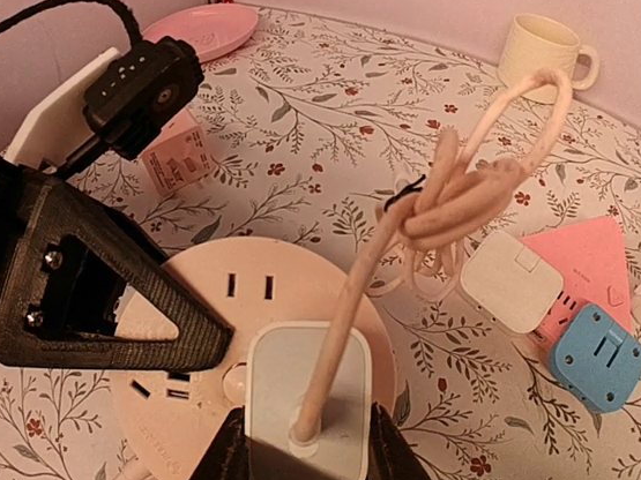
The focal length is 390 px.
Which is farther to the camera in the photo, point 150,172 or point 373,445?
point 150,172

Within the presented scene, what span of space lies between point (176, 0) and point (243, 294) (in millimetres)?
727

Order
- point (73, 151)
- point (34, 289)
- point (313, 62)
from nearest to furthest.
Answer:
point (34, 289), point (73, 151), point (313, 62)

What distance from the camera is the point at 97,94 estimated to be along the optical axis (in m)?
0.13

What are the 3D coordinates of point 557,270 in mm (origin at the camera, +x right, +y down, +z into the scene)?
(170, 23, 248)

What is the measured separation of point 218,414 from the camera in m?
0.12

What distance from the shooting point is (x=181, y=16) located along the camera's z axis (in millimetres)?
563

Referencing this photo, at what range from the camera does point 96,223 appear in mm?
112

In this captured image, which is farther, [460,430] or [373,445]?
[460,430]

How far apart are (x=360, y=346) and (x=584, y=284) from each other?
0.24 m

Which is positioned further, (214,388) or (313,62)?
(313,62)

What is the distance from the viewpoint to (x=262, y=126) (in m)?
0.41

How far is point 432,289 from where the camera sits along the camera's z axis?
11.35 inches

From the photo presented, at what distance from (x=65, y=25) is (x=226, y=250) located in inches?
24.21

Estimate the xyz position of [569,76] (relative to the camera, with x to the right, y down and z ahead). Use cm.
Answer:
(30.9, -19.6, 38.9)

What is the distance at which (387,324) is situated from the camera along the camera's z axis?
0.898ft

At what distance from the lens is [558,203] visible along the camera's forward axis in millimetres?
330

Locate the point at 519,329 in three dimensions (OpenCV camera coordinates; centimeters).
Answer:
(12.5, 5.7, 22.2)

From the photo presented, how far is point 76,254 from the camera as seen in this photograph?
0.12 metres

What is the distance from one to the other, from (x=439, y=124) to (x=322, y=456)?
1.267ft

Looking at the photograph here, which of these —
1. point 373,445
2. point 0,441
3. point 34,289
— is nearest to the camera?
point 373,445

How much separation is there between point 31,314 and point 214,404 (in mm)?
68

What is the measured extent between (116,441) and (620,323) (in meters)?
0.36
